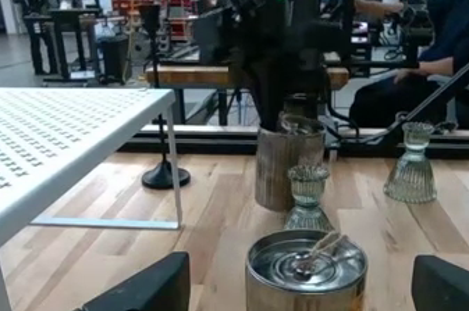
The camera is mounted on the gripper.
Query: Distance of the metal tin at pixel <304, 290> from the gripper fingertips in mm? Number only.
Result: 148
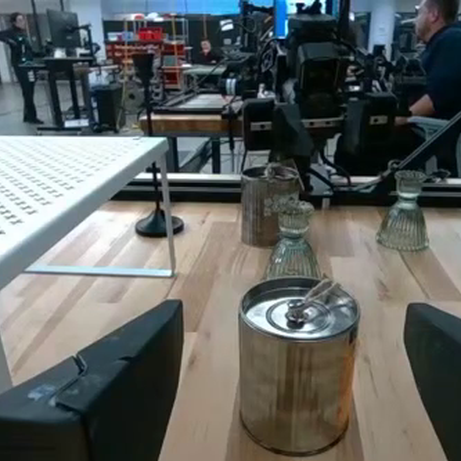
Query: Distance of the metal tin at pixel <299, 344> from the gripper fingertips in mm? Number only.
Result: 150
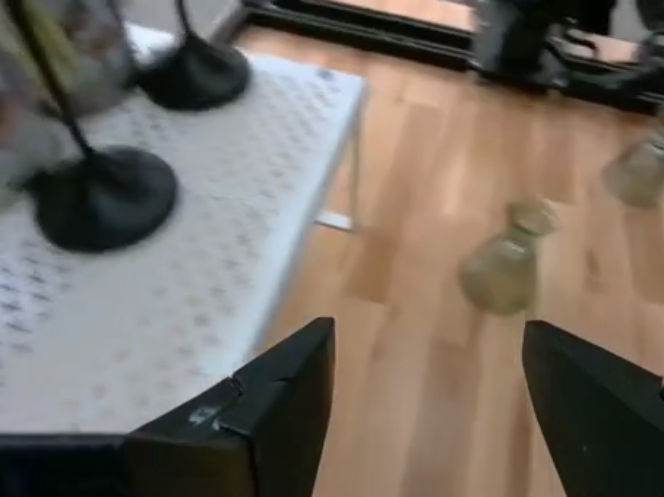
Query: Distance of the black candlestick at pixel <198, 79> from the gripper fingertips in mm? Number only.
Result: 257
